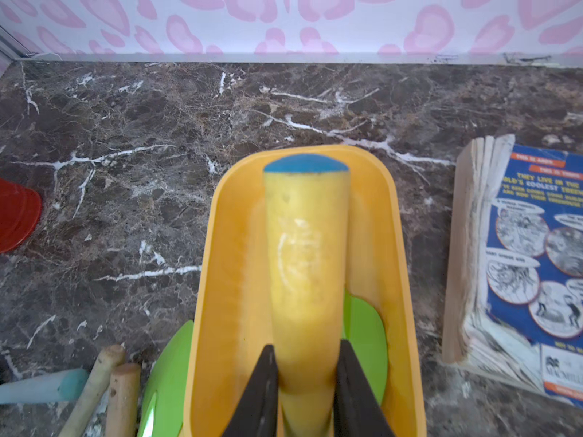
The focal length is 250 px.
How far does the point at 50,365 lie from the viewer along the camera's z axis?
0.921 ft

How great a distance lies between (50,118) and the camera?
424 mm

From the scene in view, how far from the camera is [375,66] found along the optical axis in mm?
330

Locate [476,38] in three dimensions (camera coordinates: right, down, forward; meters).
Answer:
(0.243, -0.220, 0.313)

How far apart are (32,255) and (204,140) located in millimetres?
267

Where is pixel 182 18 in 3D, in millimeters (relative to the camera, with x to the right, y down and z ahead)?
(-169, -291, 387)

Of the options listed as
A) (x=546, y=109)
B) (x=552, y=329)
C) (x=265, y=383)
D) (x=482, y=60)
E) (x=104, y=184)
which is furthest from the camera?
(x=104, y=184)

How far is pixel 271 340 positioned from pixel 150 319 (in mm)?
142

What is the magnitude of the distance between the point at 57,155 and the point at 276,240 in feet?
1.613

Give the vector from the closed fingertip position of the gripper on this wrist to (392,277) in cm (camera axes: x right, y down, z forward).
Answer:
(7.9, -0.6, 10.1)

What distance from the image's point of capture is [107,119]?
396 mm

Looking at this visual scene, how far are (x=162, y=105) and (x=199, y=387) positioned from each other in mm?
366

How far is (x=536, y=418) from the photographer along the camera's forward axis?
0.186 meters

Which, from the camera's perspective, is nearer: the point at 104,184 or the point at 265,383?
the point at 265,383

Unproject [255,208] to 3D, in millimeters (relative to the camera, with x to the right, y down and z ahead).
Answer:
(-41, -11, 282)

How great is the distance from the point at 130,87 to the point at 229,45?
0.176 metres

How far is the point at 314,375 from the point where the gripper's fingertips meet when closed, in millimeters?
21

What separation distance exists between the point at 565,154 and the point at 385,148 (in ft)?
0.525

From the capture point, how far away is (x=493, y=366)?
171 millimetres

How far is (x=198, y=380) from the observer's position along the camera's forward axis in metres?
0.188

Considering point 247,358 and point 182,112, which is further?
point 182,112

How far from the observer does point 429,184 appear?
263 mm

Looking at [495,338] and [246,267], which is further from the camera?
[246,267]

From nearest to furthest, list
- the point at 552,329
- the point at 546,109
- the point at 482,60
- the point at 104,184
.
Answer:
the point at 552,329 → the point at 546,109 → the point at 482,60 → the point at 104,184

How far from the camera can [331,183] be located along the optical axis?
62 millimetres

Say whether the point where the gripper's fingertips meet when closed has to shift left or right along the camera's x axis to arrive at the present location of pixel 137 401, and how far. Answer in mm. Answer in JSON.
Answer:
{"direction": "left", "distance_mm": 148}

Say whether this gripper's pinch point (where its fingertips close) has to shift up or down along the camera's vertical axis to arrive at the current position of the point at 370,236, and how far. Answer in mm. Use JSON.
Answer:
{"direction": "up", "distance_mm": 33}
